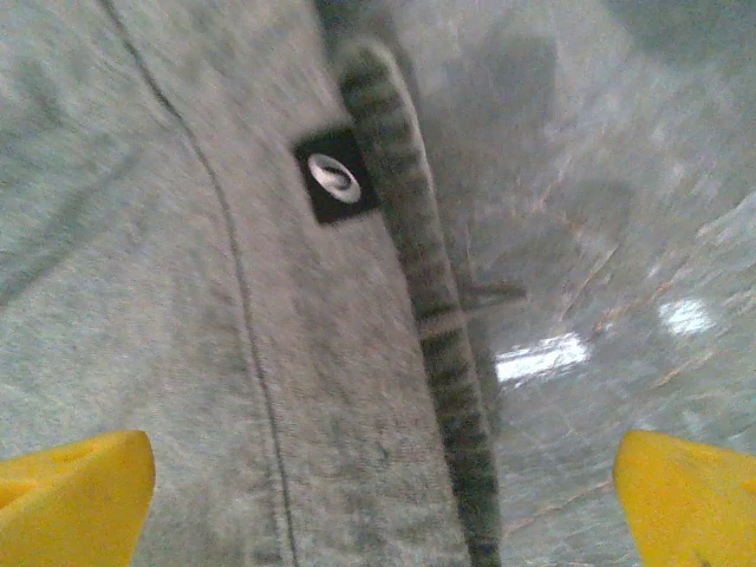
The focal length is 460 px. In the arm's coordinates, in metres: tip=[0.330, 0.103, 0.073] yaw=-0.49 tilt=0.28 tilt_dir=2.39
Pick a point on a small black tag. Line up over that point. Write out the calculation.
Small black tag: at (328, 158)
Going straight down, the gripper lands at: (434, 322)
Error right in the picture ≈ -0.030 m
Error up in the picture ≈ 0.051 m
Picture right, in the arm's axes = (cos(yaw), sin(yaw)) = (cos(-0.49), sin(-0.49)) = (0.882, -0.471)
Picture up, in the arm's axes = (-sin(yaw), cos(yaw)) = (0.471, 0.882)
Move = error right × picture right + error up × picture up = -0.030 × (0.882, -0.471) + 0.051 × (0.471, 0.882) = (-0.002, 0.059) m
Target = tip + move = (0.330, 0.103) + (-0.002, 0.059) = (0.328, 0.162) m
Distance to move = √((-0.002)² + 0.059²) = 0.059 m
Already lined up (within 0.02 m)? 0.059 ≥ 0.02, so no
